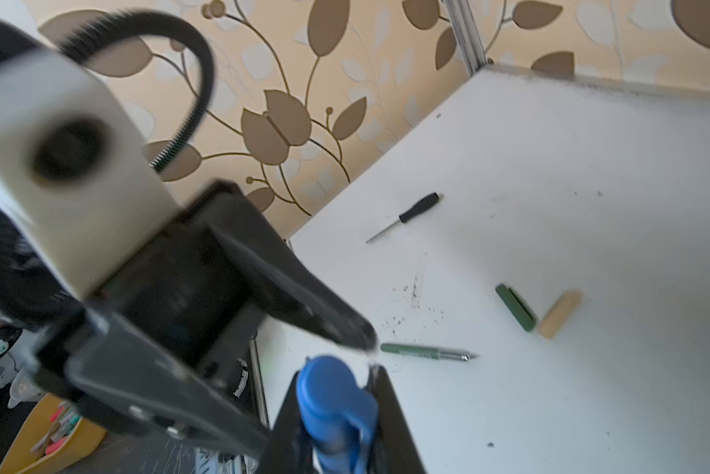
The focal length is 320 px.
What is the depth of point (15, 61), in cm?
8.2
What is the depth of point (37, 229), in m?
0.097
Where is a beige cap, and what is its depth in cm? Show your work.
Position in the image: (560, 314)
Edges: (541, 335), (578, 290)
Size in pixels = √((578 - 541)² + (335 - 290)²) = 58 px
Physical size ≈ 6.2 cm
Distance from the camera = focal length × physical size / size in pixels = 320 × 6.2 / 58 = 34.2 cm
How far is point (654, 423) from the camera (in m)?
0.266
